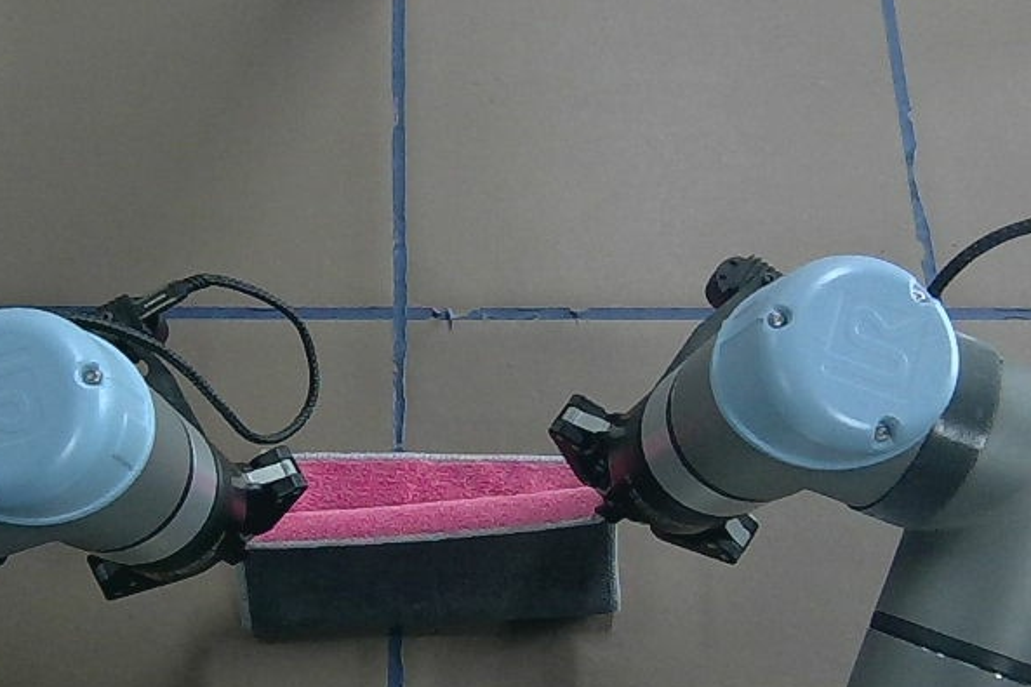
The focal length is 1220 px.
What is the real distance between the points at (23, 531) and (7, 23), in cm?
67.4
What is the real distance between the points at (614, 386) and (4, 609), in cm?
45.1
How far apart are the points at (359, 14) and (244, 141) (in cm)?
14.9
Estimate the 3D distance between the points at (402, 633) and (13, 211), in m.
0.44
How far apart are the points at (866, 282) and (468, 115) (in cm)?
57.7
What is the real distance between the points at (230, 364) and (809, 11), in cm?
55.5
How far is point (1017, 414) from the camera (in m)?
0.45
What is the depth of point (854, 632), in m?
0.82
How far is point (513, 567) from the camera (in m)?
0.80
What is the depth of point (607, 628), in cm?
81.8
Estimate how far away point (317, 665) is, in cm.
80.3
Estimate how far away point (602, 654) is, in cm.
81.0
